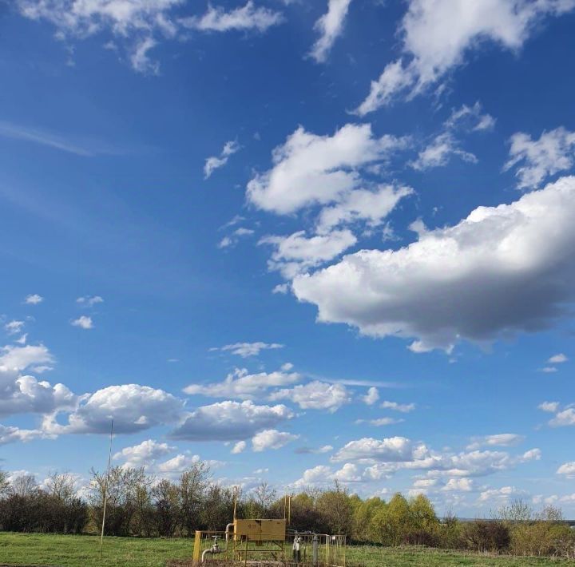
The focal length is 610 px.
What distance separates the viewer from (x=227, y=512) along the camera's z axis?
67.6 metres

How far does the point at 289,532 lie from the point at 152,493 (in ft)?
122

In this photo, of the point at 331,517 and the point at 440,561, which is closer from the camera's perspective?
the point at 440,561

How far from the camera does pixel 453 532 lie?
65.6 m

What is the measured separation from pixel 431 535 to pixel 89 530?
1407 inches

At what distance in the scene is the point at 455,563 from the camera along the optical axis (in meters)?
35.4

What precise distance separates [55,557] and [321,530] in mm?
41564

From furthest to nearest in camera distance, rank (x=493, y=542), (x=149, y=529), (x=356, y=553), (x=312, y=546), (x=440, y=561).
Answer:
1. (x=149, y=529)
2. (x=493, y=542)
3. (x=356, y=553)
4. (x=440, y=561)
5. (x=312, y=546)

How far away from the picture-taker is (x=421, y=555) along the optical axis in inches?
1673

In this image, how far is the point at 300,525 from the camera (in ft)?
219

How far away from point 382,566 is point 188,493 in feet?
134

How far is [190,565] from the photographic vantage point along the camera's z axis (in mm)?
27984

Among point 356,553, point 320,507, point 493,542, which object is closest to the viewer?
point 356,553

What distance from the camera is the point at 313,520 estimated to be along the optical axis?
6881 cm

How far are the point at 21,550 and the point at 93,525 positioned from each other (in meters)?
30.3

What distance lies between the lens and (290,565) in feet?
88.6

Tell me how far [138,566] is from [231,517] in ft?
129

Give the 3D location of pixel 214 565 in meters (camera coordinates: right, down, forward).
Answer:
(-3.20, 12.38, 26.80)

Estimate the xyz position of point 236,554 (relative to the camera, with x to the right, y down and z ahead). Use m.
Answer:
(-2.51, 13.42, 30.25)

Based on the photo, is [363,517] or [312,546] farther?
[363,517]

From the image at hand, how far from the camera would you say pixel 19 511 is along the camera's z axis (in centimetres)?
6203

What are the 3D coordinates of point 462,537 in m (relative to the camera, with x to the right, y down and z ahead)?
(16.35, 23.72, 57.00)

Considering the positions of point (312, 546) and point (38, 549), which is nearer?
point (312, 546)
